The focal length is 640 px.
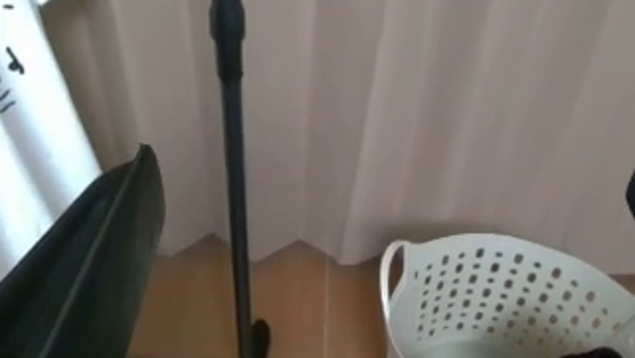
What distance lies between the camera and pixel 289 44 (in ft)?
3.75

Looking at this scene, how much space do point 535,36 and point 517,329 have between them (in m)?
0.56

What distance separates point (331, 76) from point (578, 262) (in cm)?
54.3

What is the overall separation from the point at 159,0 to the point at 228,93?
46.2cm

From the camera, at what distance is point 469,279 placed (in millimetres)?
1188

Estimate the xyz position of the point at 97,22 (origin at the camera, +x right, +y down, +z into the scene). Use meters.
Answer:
(-0.350, -0.251, 1.079)

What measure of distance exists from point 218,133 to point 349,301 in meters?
0.46

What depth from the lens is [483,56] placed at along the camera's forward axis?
1083 mm

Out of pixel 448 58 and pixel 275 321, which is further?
pixel 275 321

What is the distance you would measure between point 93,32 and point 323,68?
390 mm

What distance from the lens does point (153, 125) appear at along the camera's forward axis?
1.21m

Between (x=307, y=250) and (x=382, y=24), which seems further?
(x=307, y=250)

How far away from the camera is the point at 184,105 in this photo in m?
1.23

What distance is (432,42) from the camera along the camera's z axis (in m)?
1.11

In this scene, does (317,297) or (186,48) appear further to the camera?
(317,297)

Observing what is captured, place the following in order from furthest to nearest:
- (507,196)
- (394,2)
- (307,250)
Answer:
1. (307,250)
2. (507,196)
3. (394,2)

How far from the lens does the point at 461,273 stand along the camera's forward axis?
1.18 metres

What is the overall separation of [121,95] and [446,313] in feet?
2.34

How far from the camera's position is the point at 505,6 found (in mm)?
1021

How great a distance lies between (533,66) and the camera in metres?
1.10

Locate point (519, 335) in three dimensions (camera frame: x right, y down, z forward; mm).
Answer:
(398, 306, 1241)

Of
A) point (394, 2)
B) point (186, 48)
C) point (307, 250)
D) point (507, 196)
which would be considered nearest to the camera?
point (394, 2)

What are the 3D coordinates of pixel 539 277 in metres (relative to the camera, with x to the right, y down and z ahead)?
(0.404, 0.180, 1.151)
